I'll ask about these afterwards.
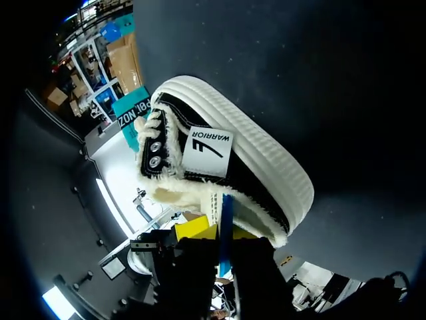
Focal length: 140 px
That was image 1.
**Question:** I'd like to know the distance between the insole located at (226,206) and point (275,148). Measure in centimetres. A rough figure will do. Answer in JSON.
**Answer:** {"answer_cm": 6}

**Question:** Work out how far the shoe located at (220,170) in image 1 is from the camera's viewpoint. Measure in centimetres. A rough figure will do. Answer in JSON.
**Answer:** {"answer_cm": 10}

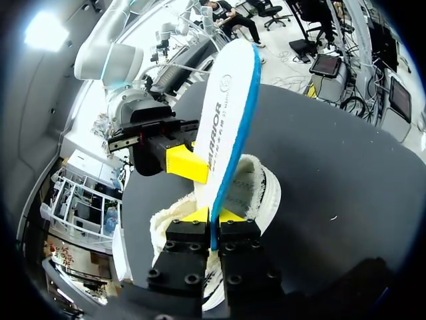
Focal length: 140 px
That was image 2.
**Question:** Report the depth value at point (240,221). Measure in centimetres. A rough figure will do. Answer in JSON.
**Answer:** {"answer_cm": 9}

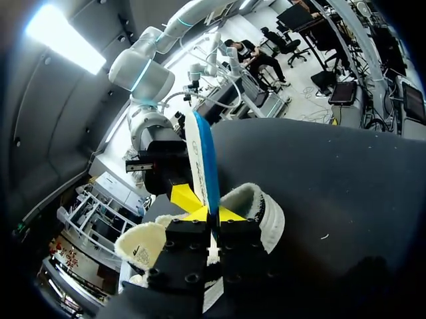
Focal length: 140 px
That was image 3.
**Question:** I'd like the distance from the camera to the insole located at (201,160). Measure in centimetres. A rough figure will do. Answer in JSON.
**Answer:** {"answer_cm": 10}

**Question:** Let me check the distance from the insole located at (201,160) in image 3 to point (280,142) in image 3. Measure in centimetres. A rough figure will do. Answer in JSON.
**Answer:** {"answer_cm": 17}

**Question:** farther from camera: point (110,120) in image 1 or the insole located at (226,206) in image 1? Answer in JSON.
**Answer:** {"answer": "point (110,120) in image 1"}

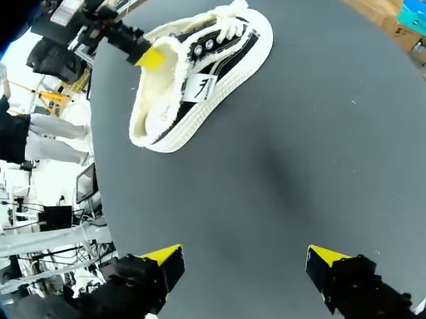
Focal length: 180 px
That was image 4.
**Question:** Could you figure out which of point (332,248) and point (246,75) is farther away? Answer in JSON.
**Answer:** {"answer": "point (246,75)"}

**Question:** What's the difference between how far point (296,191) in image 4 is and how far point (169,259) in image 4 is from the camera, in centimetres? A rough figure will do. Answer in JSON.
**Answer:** {"answer_cm": 9}

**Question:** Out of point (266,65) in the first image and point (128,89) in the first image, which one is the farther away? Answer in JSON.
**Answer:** {"answer": "point (128,89) in the first image"}

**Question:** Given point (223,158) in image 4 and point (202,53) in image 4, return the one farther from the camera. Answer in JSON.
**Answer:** {"answer": "point (223,158) in image 4"}

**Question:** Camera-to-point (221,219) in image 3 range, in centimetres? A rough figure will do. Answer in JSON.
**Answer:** {"answer_cm": 9}

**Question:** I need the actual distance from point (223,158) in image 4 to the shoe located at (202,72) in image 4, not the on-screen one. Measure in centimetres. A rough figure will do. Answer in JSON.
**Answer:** {"answer_cm": 10}

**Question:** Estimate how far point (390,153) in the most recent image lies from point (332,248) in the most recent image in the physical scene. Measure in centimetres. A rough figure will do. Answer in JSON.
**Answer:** {"answer_cm": 16}

